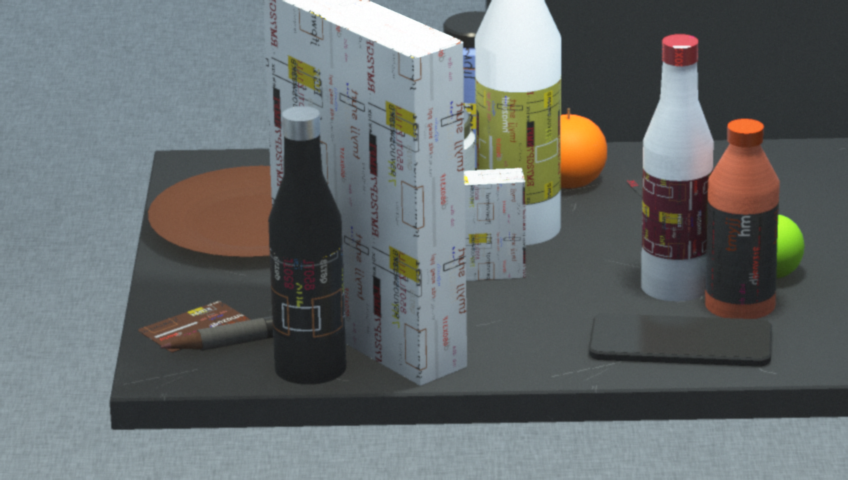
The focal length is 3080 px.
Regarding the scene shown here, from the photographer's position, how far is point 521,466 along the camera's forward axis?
4008 mm

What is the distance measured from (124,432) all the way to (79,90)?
119.0 centimetres

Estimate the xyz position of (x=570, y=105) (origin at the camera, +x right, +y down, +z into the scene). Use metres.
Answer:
(0.227, -0.209, 4.782)

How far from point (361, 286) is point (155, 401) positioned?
0.643 feet

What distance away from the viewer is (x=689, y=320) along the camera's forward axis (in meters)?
2.625

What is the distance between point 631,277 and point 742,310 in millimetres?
124

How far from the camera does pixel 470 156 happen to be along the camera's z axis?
8.999ft

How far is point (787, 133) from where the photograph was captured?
480.5 cm

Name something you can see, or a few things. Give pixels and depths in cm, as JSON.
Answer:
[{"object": "box", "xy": [495, 224], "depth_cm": 269.6}, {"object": "marker", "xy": [225, 335], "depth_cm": 260.3}]

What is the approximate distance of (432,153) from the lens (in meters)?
2.465

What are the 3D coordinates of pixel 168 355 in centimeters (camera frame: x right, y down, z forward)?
(-21.6, 9.7, 260.2)

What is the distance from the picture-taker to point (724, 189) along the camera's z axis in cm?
259.7

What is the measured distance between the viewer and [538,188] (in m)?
2.761

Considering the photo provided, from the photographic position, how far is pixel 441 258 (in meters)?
2.511

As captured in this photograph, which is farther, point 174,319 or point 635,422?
point 635,422

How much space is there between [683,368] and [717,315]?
10.2 cm

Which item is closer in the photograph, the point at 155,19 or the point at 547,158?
the point at 547,158

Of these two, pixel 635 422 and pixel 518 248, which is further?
pixel 635 422
